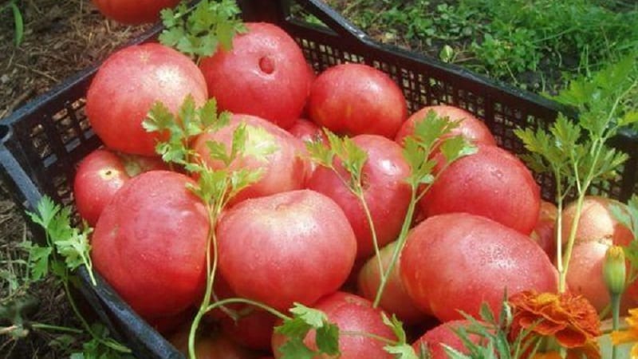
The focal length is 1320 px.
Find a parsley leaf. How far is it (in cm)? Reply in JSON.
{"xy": [59, 241], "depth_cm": 92.0}
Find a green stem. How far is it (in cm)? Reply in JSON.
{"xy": [396, 249], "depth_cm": 91.8}
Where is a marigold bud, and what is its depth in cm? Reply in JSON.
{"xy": [615, 270], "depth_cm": 80.8}
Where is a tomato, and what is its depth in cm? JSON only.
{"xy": [470, 264], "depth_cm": 87.0}
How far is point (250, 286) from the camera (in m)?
0.889
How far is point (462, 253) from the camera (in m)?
0.875
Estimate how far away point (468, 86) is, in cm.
110.5
